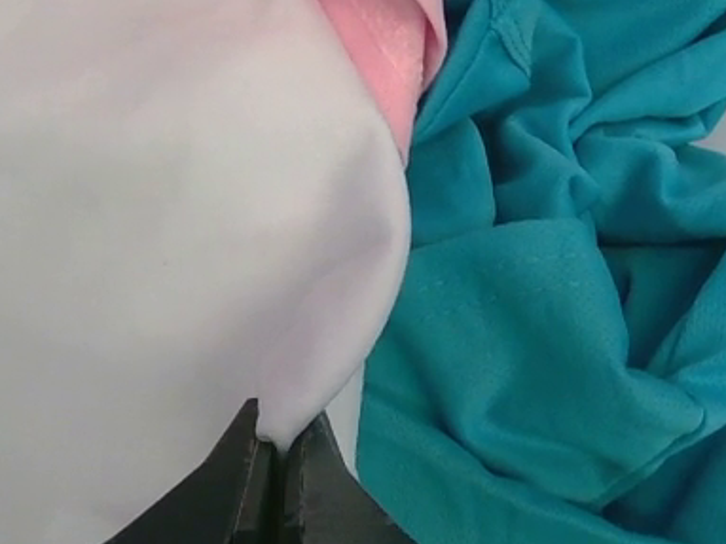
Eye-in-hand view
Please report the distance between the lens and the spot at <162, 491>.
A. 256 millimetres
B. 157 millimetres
B. 157 millimetres
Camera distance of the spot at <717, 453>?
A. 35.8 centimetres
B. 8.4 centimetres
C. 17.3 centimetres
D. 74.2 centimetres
C. 17.3 centimetres
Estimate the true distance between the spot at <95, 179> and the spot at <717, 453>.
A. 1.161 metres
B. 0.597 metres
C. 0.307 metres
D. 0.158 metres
D. 0.158 metres
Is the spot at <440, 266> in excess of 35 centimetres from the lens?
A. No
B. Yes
A. No
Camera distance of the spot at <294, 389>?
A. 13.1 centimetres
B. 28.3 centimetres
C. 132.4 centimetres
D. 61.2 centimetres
A. 13.1 centimetres
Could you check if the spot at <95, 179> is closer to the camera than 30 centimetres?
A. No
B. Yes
B. Yes
